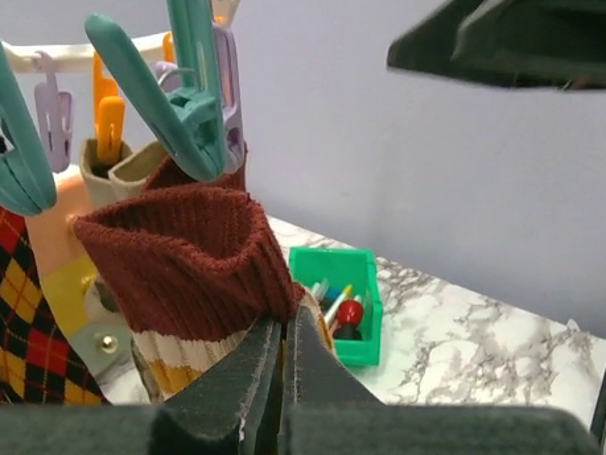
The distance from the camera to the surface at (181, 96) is 6 inches.
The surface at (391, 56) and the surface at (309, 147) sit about 27 inches from each other.
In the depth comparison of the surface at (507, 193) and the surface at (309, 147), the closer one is the surface at (507, 193).
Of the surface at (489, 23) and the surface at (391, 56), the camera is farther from the surface at (391, 56).
